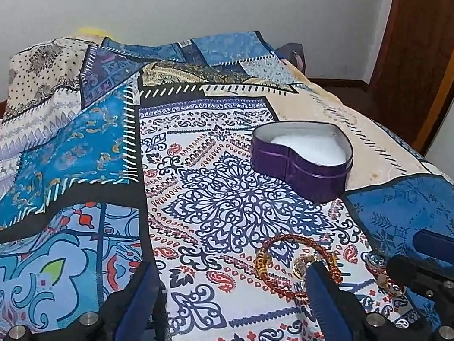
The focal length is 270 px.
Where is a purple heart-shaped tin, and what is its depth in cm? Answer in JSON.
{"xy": [304, 162], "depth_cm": 20.7}
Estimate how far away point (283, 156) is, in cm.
22.6
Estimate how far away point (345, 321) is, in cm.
7.3
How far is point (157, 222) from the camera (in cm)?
18.6
